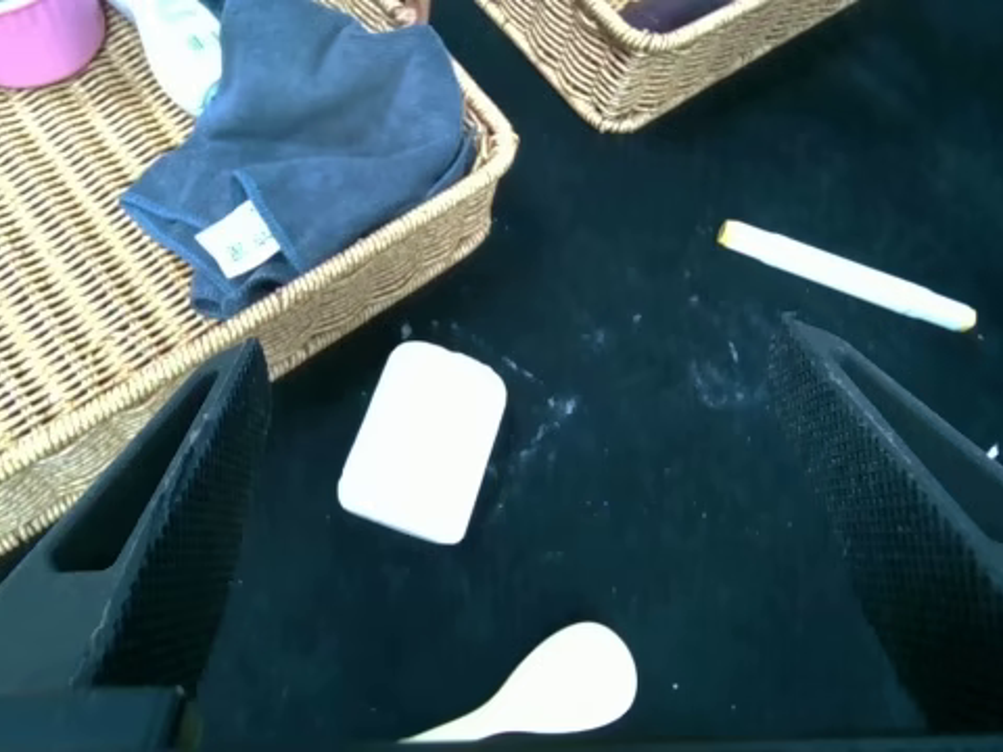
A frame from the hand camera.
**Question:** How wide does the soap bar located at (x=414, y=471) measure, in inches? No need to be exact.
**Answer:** 2 in

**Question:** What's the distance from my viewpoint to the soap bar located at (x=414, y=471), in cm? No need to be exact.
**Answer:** 30 cm

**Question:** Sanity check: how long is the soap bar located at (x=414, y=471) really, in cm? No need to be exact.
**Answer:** 8 cm

